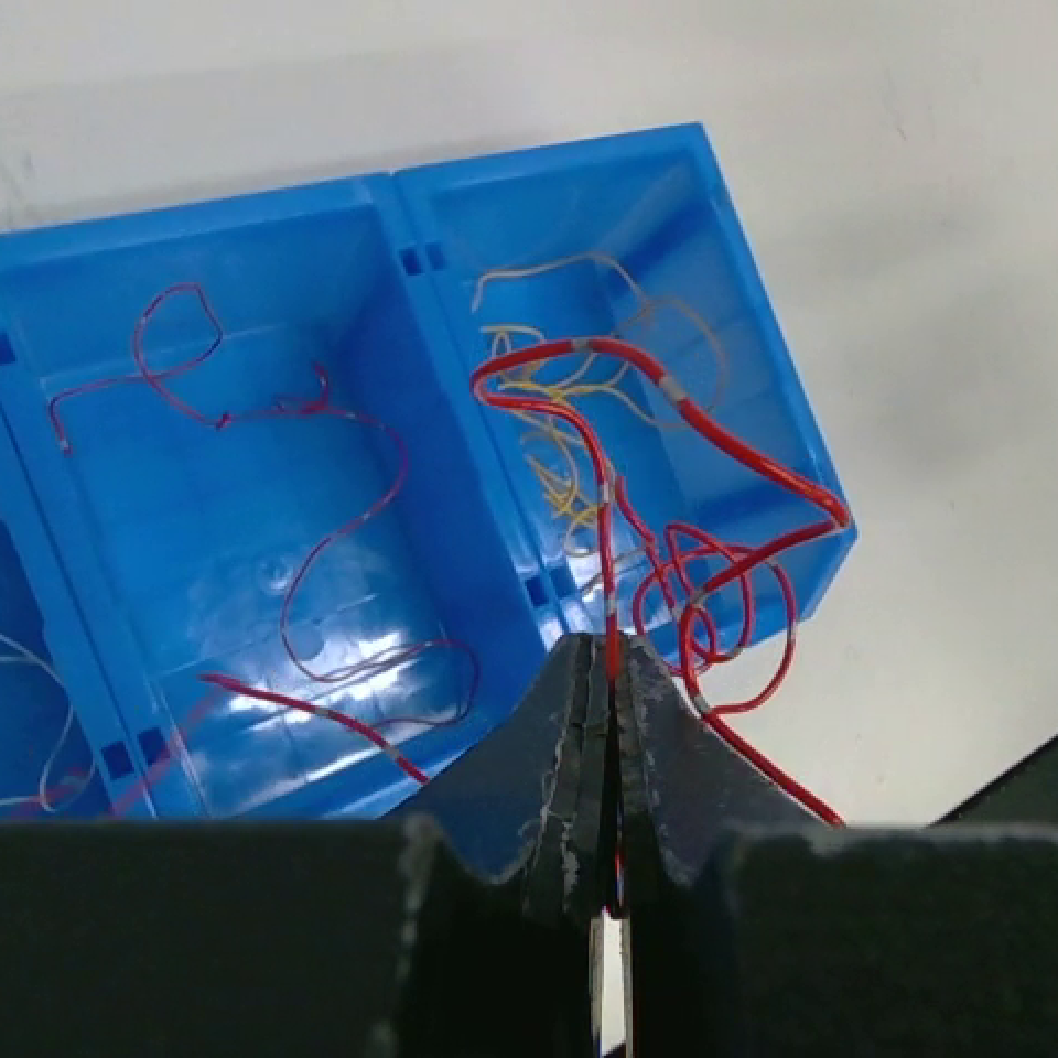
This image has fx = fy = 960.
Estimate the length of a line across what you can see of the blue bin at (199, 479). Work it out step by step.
Real span ≈ 14.8 cm
Edge pixels: (62, 559), (486, 429)
Span in pixels = √((486 - 62)² + (559 - 429)²) = 443 px
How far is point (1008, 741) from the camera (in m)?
0.61
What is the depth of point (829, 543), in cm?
43.8
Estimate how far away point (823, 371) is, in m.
0.59
